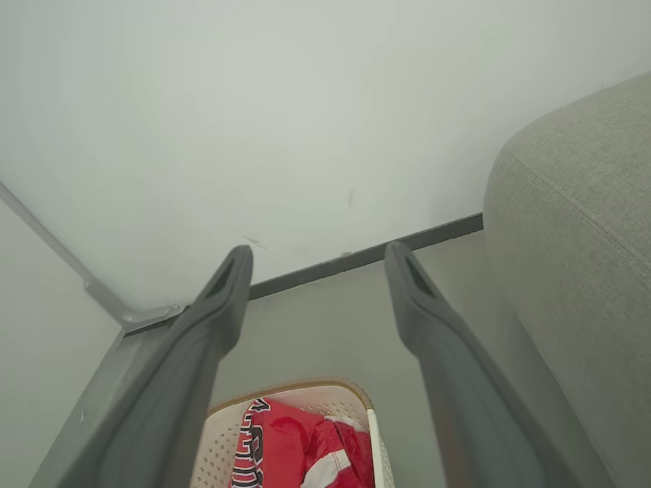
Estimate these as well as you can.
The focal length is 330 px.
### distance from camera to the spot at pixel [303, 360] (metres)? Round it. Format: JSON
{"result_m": 0.72}

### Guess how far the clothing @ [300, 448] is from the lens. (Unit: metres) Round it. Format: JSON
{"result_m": 0.44}

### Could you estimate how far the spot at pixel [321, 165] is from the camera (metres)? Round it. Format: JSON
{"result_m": 0.74}

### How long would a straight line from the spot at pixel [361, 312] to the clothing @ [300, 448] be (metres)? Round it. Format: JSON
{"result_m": 0.38}

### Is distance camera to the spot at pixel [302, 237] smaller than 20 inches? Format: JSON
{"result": false}

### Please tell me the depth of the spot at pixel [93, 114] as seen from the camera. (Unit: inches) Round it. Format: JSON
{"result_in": 27}

